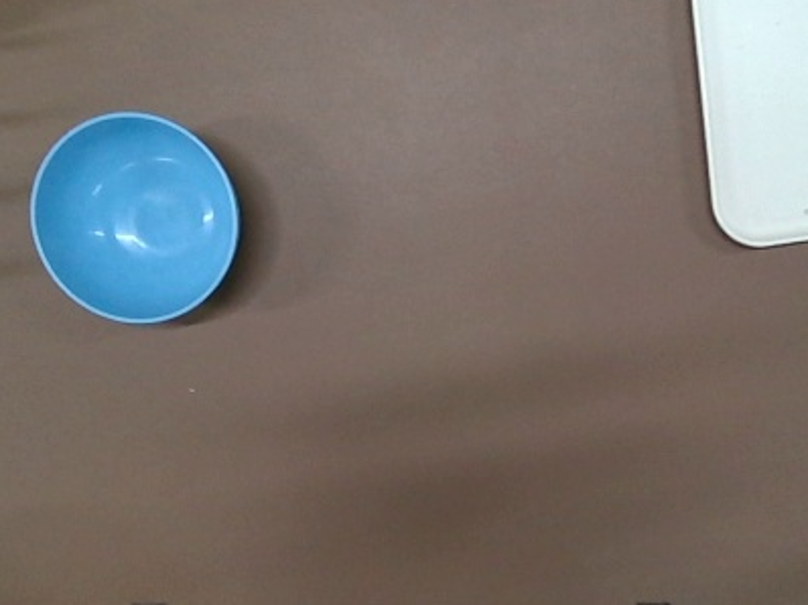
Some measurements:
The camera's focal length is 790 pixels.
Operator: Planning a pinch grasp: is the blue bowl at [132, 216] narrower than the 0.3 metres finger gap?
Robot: yes
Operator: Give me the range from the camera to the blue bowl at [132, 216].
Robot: around 0.552 metres
